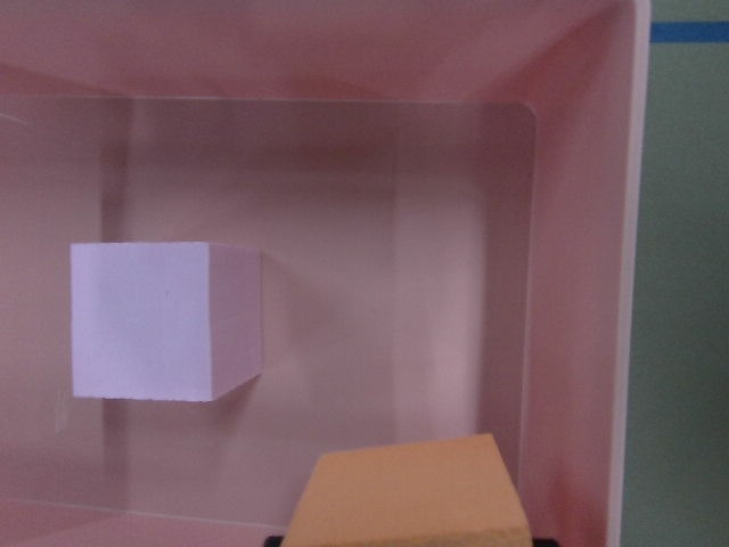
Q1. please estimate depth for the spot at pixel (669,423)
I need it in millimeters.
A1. 254 mm

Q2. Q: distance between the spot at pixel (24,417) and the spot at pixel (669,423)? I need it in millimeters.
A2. 335 mm

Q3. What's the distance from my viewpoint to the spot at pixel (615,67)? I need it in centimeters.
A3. 17.0 cm

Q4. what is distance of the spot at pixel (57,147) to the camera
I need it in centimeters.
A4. 28.1 cm

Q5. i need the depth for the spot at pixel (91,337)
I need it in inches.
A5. 8.5 in

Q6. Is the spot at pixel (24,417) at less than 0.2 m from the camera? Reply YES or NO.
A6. NO

